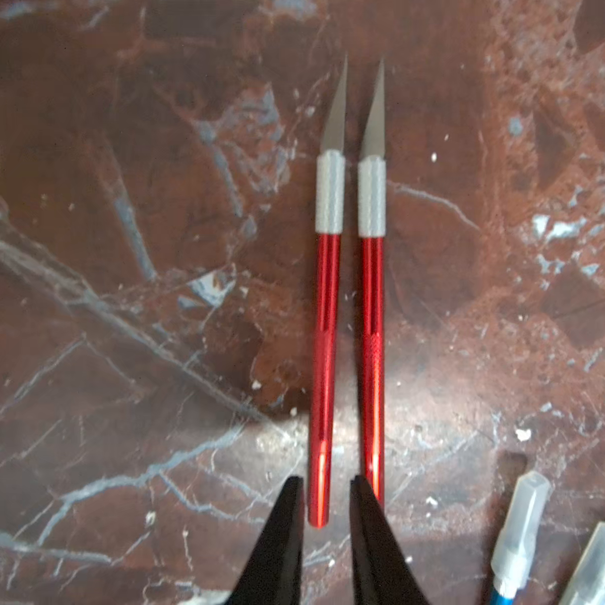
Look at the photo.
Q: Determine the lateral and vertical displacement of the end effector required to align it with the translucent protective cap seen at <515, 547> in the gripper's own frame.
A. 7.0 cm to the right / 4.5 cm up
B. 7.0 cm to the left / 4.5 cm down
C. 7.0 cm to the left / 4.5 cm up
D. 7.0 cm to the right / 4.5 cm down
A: D
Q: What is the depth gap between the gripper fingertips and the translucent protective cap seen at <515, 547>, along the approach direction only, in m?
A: 0.011 m
